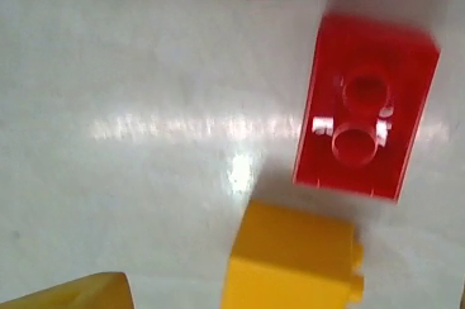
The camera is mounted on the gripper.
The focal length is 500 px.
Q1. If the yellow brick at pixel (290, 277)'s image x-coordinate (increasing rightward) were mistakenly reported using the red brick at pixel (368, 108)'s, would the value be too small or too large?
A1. too large

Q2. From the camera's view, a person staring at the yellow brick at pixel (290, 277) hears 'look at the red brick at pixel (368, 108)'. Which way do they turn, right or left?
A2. right

